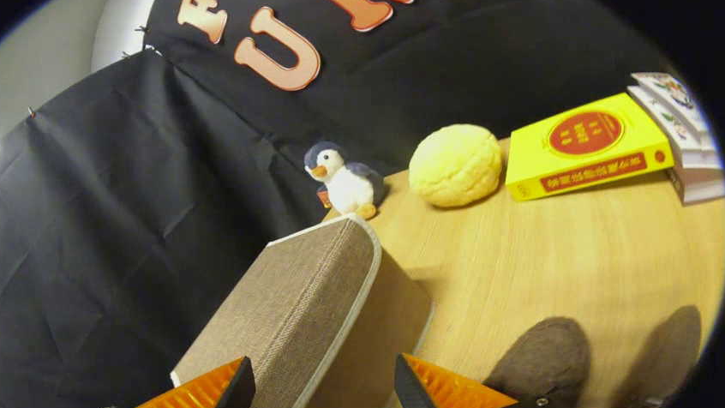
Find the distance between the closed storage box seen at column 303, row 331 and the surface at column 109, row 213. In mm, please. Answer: 914 millimetres.
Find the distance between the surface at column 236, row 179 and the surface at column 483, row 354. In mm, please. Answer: 1045 millimetres.
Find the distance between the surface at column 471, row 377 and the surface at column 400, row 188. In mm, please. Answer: 526 millimetres.
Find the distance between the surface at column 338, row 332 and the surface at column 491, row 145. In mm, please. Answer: 377 millimetres.
